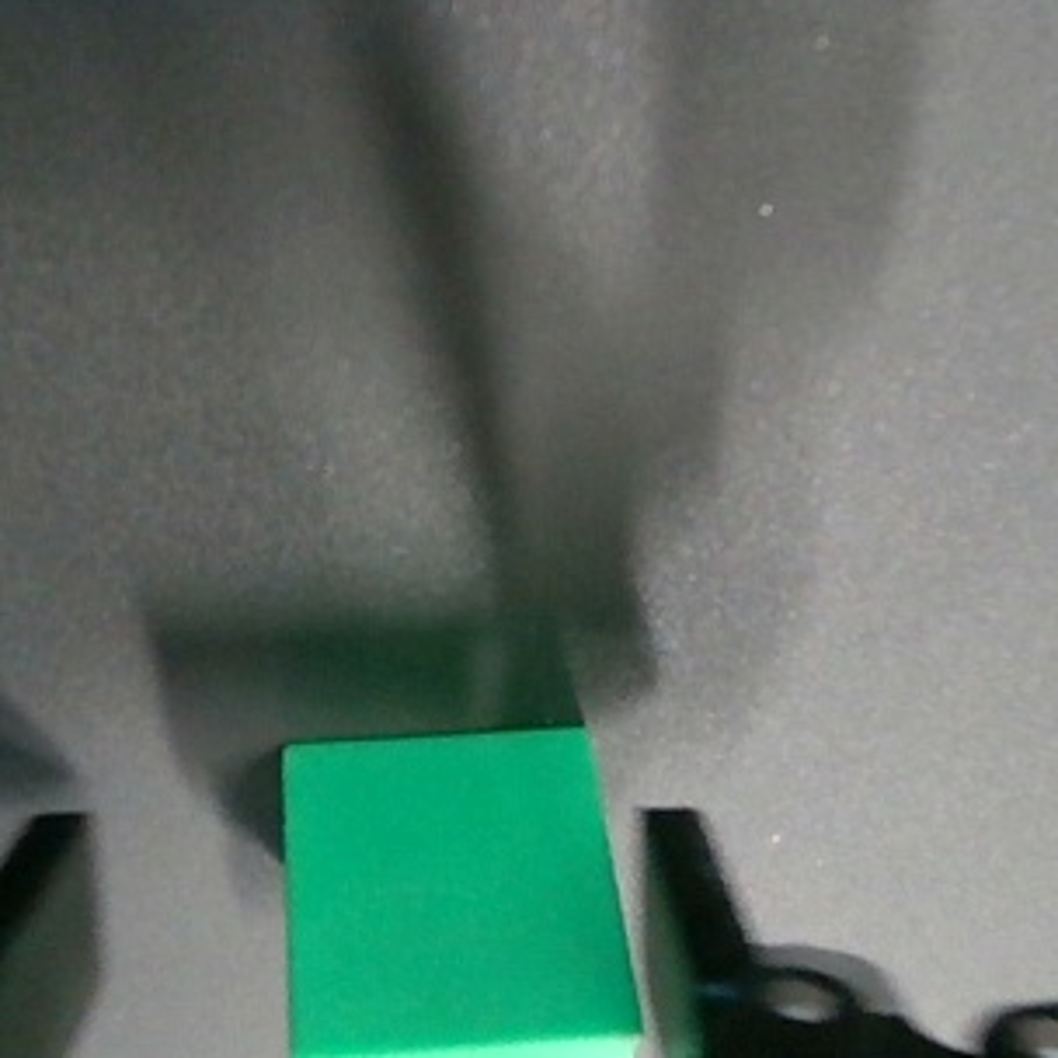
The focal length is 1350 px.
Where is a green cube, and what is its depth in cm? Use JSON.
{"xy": [464, 1000], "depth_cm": 13.3}
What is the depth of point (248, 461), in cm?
11.5
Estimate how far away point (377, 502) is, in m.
0.121
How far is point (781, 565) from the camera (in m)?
0.134
